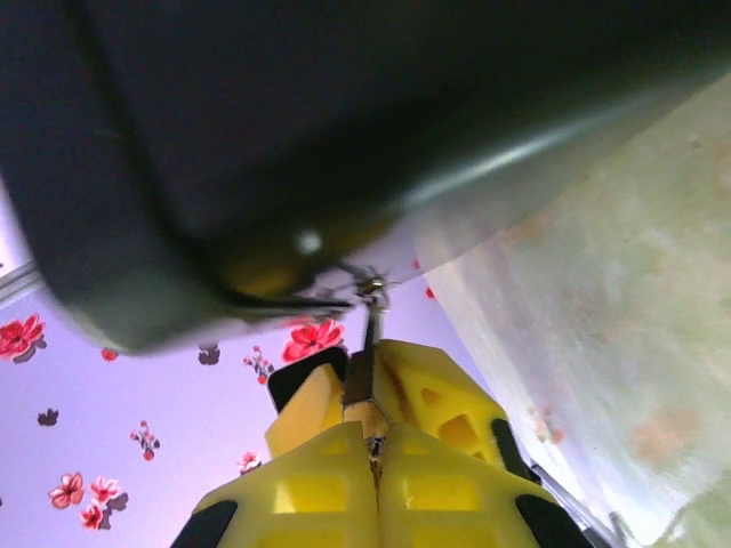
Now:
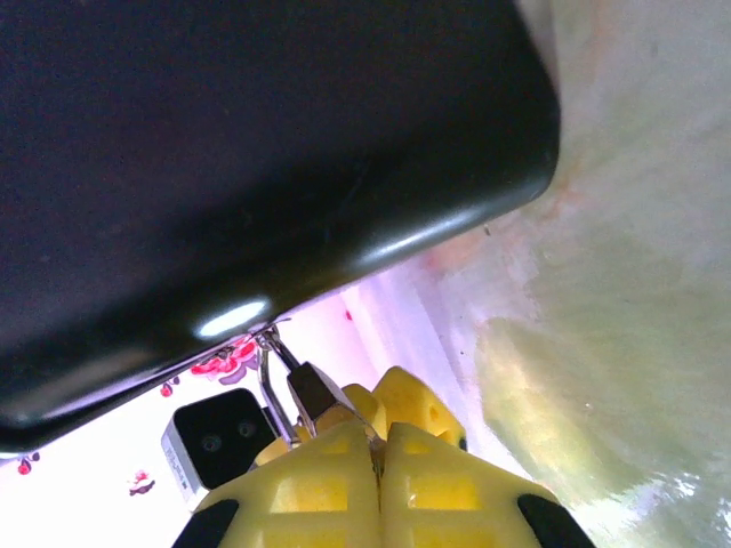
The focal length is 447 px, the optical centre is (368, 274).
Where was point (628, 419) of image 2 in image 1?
out of view
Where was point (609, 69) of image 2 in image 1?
out of view
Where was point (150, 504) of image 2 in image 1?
hidden
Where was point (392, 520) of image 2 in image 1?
on the gripper
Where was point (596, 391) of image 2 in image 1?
out of view
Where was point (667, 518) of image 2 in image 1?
out of view
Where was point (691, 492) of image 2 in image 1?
out of view
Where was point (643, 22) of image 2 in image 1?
out of view
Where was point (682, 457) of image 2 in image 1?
out of view
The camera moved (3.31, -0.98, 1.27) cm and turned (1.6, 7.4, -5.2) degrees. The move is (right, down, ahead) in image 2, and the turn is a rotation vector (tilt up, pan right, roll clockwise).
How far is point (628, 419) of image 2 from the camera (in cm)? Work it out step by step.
Match in image 1: out of view, so can't triangulate
Estimated depth ≈ 6.5 cm
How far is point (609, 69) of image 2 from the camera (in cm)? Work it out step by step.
Match in image 1: out of view, so can't triangulate
Estimated depth ≈ 4.2 cm
